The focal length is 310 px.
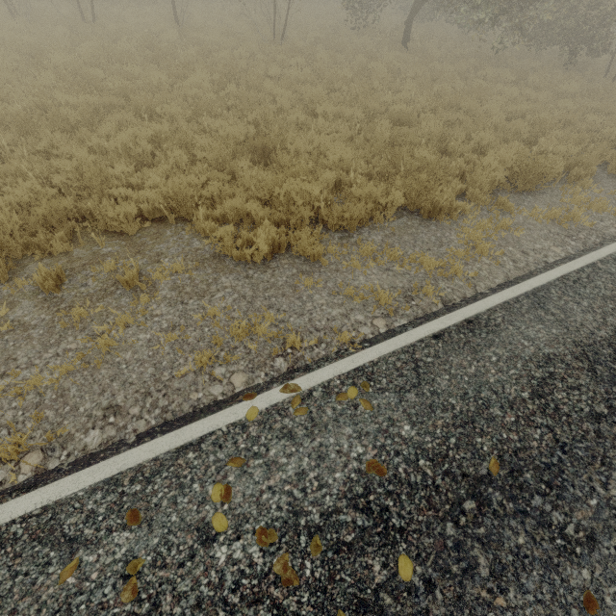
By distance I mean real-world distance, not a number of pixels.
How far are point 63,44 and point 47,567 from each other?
16588 mm

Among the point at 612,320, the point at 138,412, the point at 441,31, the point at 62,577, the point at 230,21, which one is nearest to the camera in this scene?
the point at 62,577

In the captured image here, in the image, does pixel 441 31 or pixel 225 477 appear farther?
pixel 441 31

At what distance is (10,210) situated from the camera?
504 centimetres

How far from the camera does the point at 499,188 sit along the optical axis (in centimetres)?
702

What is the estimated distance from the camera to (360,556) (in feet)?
7.89

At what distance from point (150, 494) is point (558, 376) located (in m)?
4.46

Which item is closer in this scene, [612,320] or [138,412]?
[138,412]

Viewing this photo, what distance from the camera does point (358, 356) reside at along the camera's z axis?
368cm

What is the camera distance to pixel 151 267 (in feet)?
15.2

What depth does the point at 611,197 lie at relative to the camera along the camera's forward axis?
709cm

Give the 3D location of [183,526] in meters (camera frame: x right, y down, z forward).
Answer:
(-1.00, 1.76, 2.48)

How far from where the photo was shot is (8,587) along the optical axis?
2197 mm

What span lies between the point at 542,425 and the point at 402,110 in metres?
9.20

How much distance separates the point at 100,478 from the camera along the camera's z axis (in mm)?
2689

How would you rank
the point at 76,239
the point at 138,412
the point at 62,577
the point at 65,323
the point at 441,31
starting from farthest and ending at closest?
the point at 441,31, the point at 76,239, the point at 65,323, the point at 138,412, the point at 62,577

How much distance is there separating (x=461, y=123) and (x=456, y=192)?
13.3 feet

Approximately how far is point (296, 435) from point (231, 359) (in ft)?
4.07

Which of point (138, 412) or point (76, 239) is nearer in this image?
point (138, 412)

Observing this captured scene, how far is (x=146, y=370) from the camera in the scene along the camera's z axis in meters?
3.55

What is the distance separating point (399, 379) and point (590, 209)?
6.68 m

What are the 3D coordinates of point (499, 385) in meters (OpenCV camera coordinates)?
(2.16, 0.88, 3.49)

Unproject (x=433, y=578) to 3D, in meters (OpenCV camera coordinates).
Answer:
(0.95, 2.05, 2.34)
